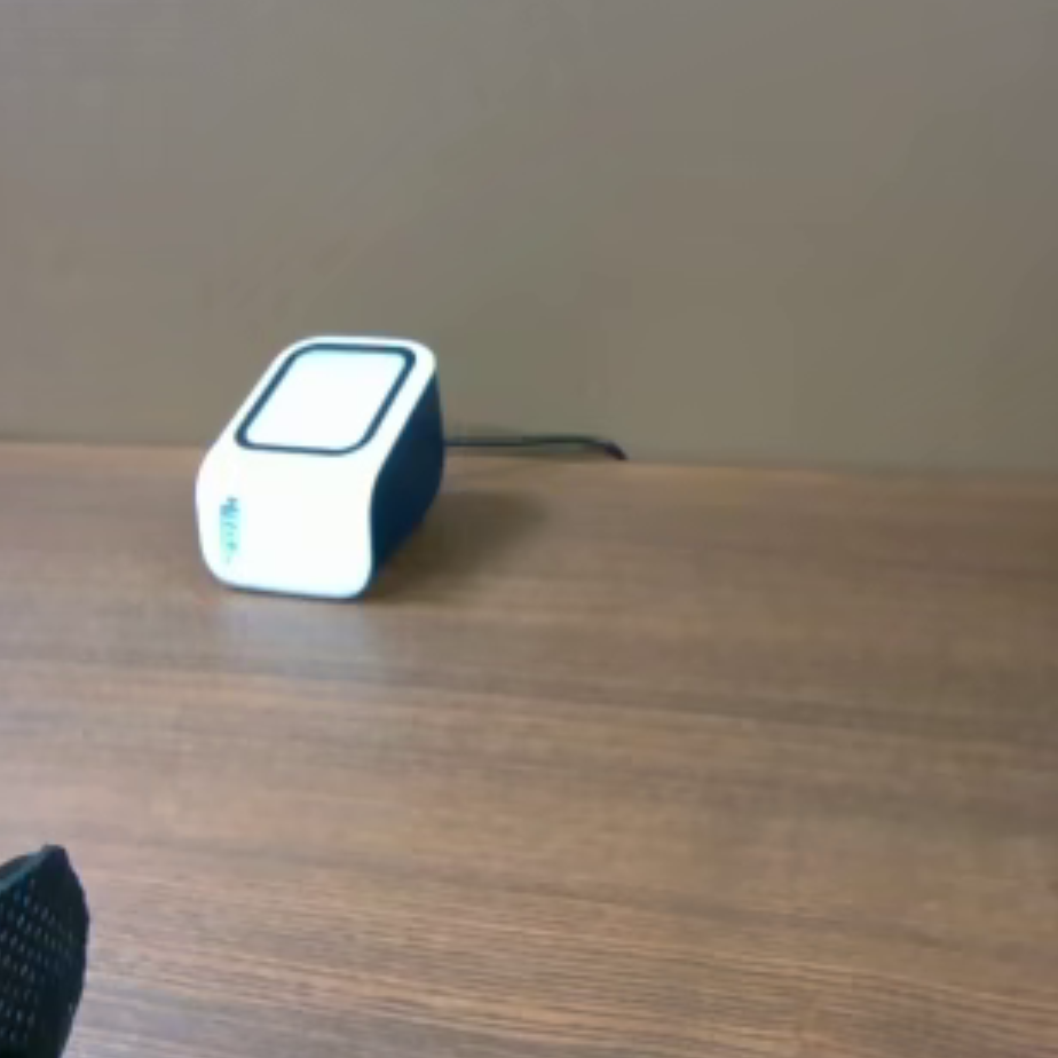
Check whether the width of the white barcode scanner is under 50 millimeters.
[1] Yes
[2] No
[2] No
